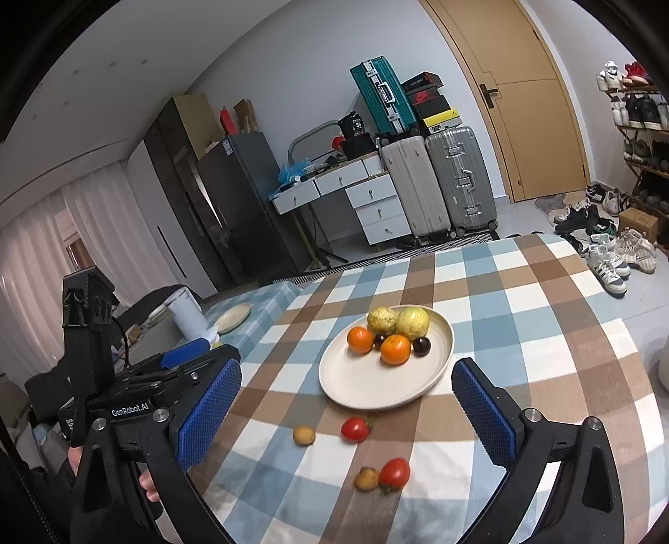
[request] The spot at pixel <308, 82> and the spot at pixel <461, 347>: which one is nearer to the camera? Reply in plain English.
[reply] The spot at pixel <461, 347> is the nearer one.
[request] What's the 3D distance the spot at pixel <308, 82> to the spot at pixel <450, 260>? Reply in plain English.
[reply] About 226.9 centimetres, straight-line.
[request] How much more depth does the spot at pixel <268, 319> have than the spot at pixel <440, 343>? Reply in plain English.
[reply] It's 64.9 centimetres deeper.
[request] Which lies at a shorter distance from the camera: the spot at pixel <533, 229> or the spot at pixel <450, 260>? Reply in plain English.
[reply] The closer one is the spot at pixel <450, 260>.
[request] Tell me how far into the scene the spot at pixel <301, 328> sits, measured from the camera. Reply in plain English.
[reply] Around 55.6 centimetres.
